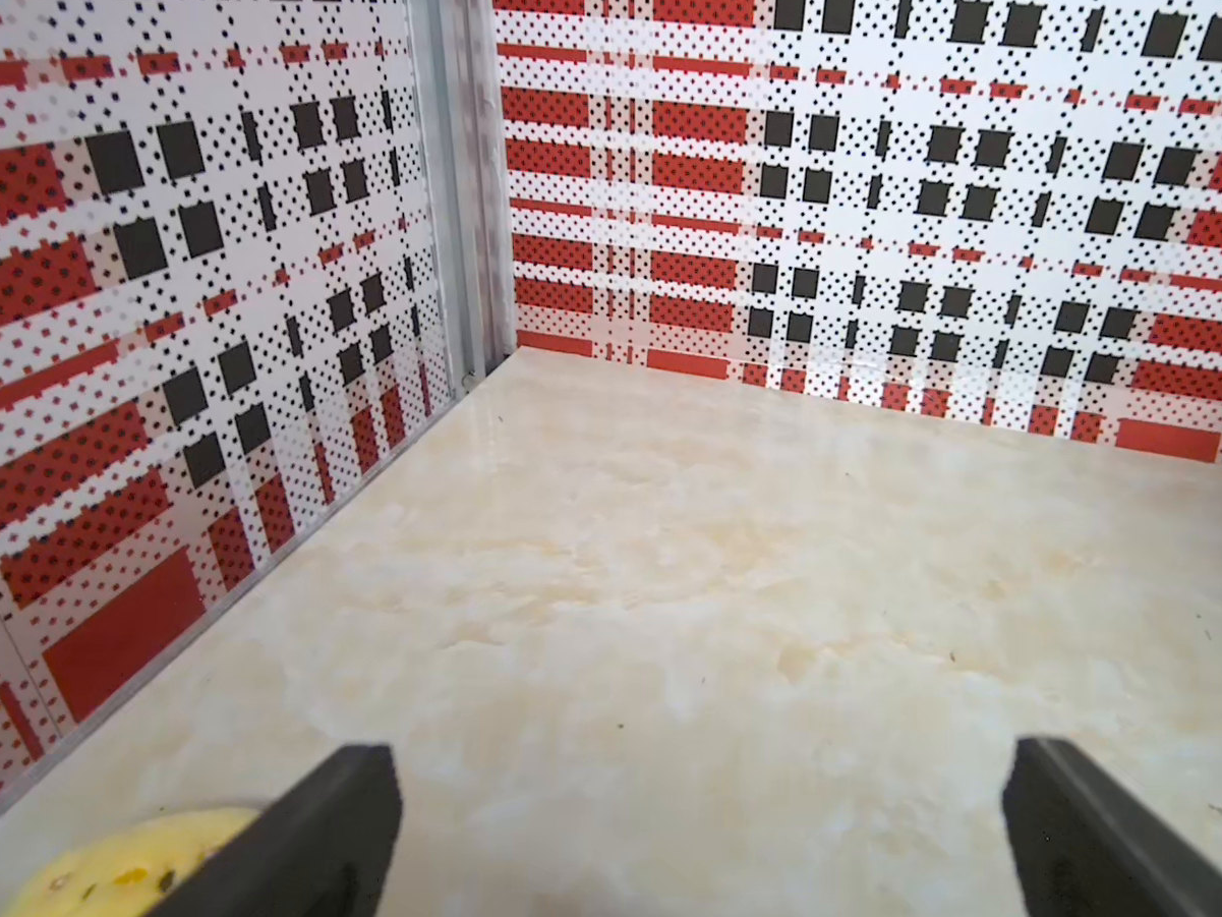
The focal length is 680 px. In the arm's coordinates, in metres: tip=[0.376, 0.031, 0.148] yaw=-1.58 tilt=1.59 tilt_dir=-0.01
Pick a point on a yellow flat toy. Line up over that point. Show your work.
Yellow flat toy: at (114, 884)
Spot straight below the gripper: below the picture
Offset right in the picture: about -0.151 m
Offset up in the picture: about 0.050 m
Picture right, in the arm's axes = (cos(yaw), sin(yaw)) = (cos(-1.58), sin(-1.58)) = (-0.009, -1.000)
Picture up, in the arm's axes = (-sin(yaw), cos(yaw)) = (1.000, -0.009)
Move = offset right * picture right + offset up * picture up = -0.151 * (-0.009, -1.000) + 0.050 * (1.000, -0.009) = (0.051, 0.151) m
New position = tip + move = (0.376, 0.031) + (0.051, 0.151) = (0.427, 0.182) m
Distance to move = sqrt(0.051^2 + 0.151^2) = 0.159 m
Lined up already (within 0.02 m)? 0.159 >= 0.02, so no
